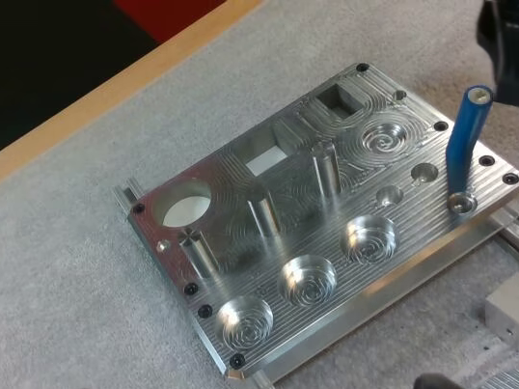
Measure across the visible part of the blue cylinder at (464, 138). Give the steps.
True size ≈ 1.8 cm
Endpoints: (450, 134), (476, 142)
Size in pixels = √((476 - 450)² + (142 - 134)²) = 27 px
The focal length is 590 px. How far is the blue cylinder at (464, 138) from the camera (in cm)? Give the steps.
Distance = focal length × true size / size in pixels = 590 × 1.8 / 27 = 39.3 cm
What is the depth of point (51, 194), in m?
0.597
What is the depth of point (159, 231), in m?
0.458
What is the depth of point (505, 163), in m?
0.410
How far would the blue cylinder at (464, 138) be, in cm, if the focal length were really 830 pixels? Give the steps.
Distance = focal length × true size / size in pixels = 830 × 1.8 / 27 = 55.3 cm
